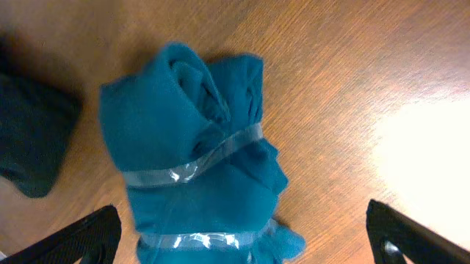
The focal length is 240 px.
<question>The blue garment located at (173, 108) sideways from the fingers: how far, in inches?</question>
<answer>1.7 left</answer>
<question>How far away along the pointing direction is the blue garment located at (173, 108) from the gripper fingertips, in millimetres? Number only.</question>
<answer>93</answer>
